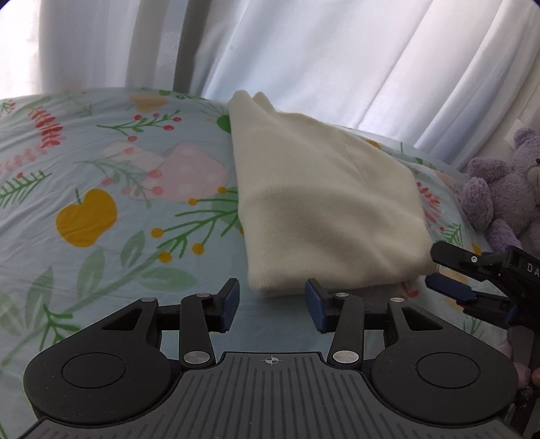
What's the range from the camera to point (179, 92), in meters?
About 0.399m
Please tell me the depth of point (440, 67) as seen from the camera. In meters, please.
About 0.384m
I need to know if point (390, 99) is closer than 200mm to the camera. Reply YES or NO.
NO
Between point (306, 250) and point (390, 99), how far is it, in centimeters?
About 47.9cm
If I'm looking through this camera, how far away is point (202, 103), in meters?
About 0.350m
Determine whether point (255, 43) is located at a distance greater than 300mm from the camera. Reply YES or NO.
YES
